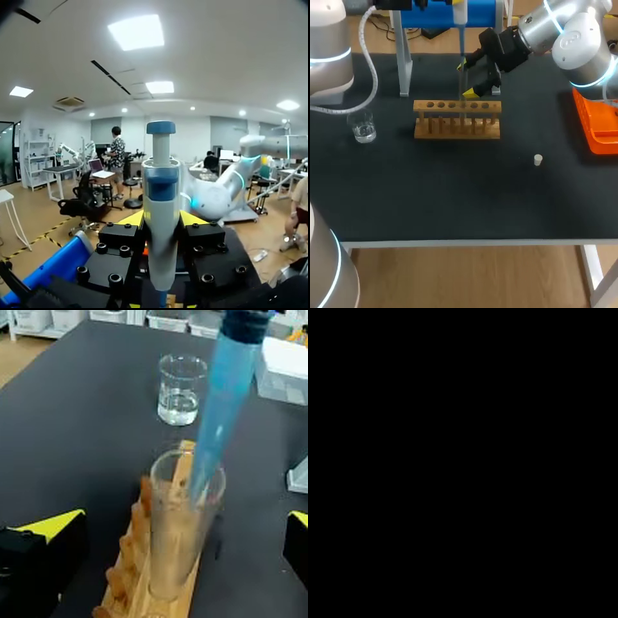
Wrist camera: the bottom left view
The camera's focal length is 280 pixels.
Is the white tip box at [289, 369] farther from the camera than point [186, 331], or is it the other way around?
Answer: point [186, 331]
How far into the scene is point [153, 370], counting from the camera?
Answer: 49.1 cm
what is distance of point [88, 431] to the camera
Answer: 37.7 cm
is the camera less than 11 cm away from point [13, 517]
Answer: nope
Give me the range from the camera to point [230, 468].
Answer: 34.6 cm
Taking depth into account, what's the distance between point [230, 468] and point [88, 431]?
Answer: 19.6 cm
